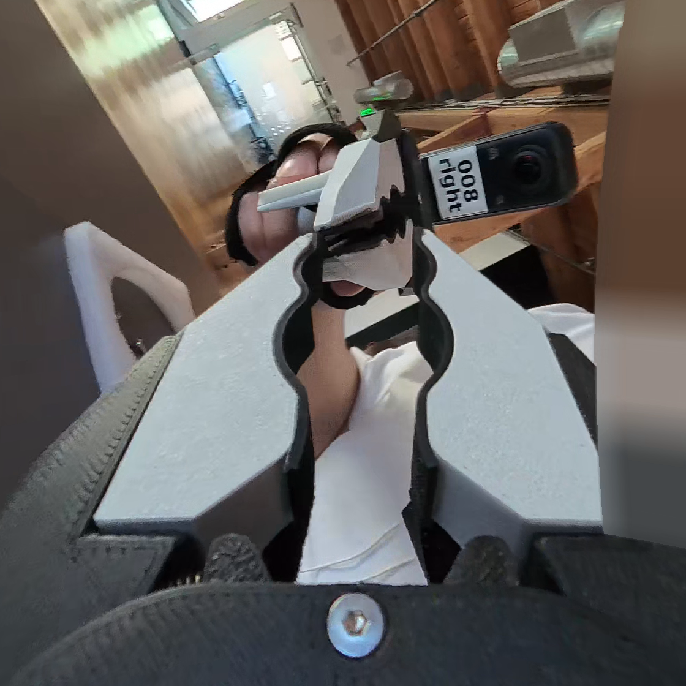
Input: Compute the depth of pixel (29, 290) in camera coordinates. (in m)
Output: 0.238 meters
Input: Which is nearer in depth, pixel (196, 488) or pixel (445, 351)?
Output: Pixel (196, 488)
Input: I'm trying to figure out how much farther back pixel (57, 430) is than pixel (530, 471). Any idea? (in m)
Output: 0.148 meters
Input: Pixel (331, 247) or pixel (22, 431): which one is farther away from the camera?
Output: Pixel (22, 431)
